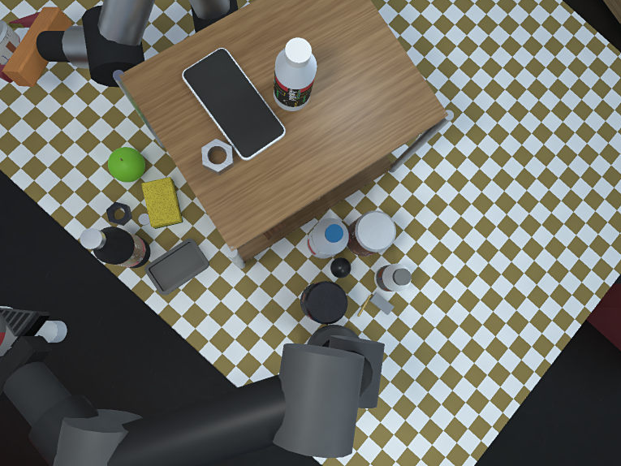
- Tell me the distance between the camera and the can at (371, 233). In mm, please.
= 830
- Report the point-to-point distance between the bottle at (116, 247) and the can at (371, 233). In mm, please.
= 420
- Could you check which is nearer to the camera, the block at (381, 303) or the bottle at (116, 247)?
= bottle
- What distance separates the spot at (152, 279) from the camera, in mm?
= 872
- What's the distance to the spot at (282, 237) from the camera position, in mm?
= 908
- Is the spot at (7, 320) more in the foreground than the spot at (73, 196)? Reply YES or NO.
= YES
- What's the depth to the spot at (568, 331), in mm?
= 960
